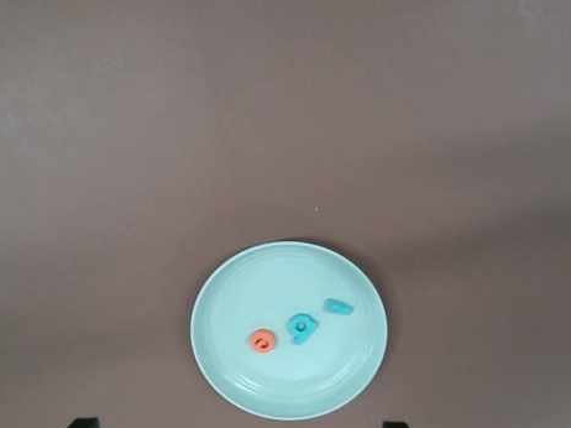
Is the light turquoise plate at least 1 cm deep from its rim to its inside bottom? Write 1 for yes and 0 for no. 1
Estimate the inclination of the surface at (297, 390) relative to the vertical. 66°
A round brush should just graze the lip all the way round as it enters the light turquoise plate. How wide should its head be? 19 cm
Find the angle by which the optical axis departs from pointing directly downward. 12°
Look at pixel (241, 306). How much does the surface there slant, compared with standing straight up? 87°
